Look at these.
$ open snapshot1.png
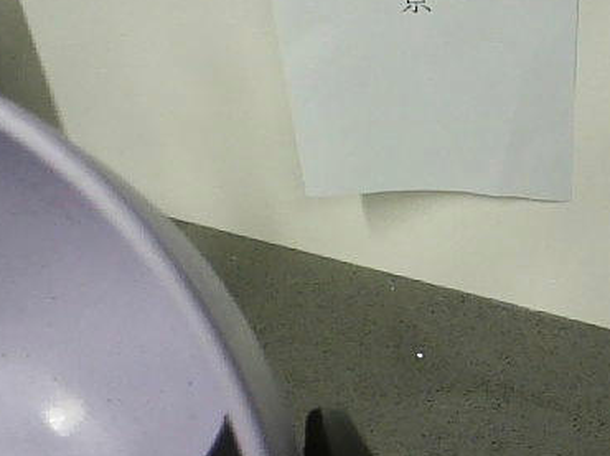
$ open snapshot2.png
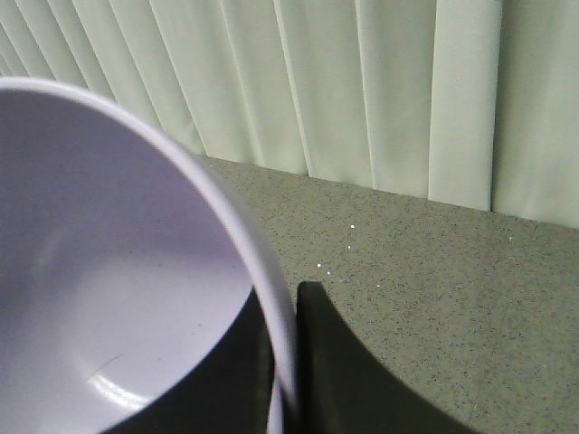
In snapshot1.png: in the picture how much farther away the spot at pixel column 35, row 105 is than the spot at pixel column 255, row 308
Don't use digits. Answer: Twenty-two centimetres
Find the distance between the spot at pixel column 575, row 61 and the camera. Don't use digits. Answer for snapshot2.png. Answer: Fifty-two centimetres
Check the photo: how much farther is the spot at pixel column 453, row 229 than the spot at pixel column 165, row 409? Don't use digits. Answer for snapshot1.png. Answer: Fifty-four centimetres
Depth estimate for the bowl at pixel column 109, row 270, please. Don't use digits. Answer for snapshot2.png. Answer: Sixteen centimetres
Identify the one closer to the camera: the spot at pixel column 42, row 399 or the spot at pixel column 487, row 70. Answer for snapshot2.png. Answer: The spot at pixel column 42, row 399
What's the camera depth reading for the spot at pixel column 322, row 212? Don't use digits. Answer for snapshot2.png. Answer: Seventy-four centimetres
